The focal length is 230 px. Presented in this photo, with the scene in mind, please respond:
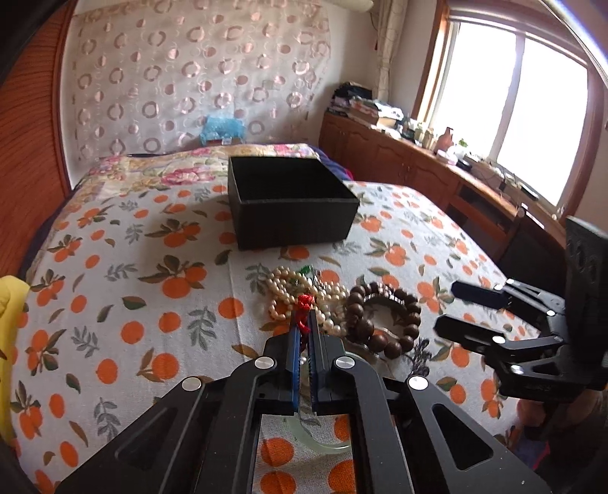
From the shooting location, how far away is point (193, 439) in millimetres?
45

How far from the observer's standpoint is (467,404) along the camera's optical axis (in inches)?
5.58

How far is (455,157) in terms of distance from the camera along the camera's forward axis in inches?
46.27

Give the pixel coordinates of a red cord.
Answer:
[304, 302]

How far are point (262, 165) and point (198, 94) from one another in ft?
6.088

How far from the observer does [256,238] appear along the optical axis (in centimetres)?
22.8

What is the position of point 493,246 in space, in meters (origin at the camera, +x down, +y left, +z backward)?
(-0.075, -1.167, -1.085)

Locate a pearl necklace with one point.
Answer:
(283, 289)

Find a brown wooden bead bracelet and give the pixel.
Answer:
(380, 323)

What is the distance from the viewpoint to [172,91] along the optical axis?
4.248 ft

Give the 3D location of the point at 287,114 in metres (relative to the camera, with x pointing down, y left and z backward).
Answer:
(-1.324, 0.149, -1.851)

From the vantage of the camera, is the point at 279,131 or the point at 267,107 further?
the point at 279,131

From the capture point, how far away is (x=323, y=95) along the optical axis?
1.863 meters

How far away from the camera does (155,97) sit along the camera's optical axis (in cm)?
124.9

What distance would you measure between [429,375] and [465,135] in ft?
6.518

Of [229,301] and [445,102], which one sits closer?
[229,301]

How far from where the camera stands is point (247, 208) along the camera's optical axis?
0.199m

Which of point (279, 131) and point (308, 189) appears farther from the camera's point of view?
point (279, 131)

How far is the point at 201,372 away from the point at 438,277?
0.920ft

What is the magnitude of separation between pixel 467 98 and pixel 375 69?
921 mm
